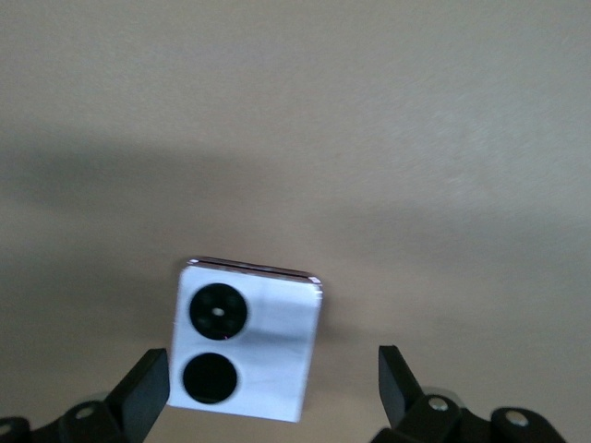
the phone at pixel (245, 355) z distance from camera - 18.5 cm.
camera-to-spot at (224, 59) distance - 18.0 cm.
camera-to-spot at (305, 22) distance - 17.7 cm.
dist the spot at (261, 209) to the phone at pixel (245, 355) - 7.7 cm.
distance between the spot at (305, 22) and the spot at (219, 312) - 15.2 cm.
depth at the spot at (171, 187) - 19.1 cm.
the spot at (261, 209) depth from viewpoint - 19.4 cm.
